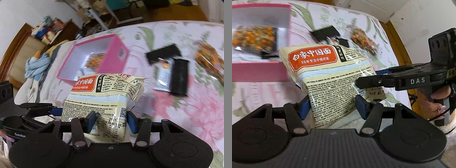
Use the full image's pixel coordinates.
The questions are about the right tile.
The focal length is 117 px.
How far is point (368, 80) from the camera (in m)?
0.165
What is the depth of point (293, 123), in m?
0.067
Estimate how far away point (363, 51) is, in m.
0.488
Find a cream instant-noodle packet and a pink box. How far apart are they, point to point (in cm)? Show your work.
Cream instant-noodle packet: at (325, 73), depth ≈ 16.1 cm
Pink box: at (245, 71), depth ≈ 20.9 cm
Difference in the image plane ≈ 18.5 cm
Depth difference = 20.9 - 16.1 = 4.8 cm
Distance = √(difference in the image plane² + depth difference²) = √(18.5² + 4.8²) = 19.1 cm
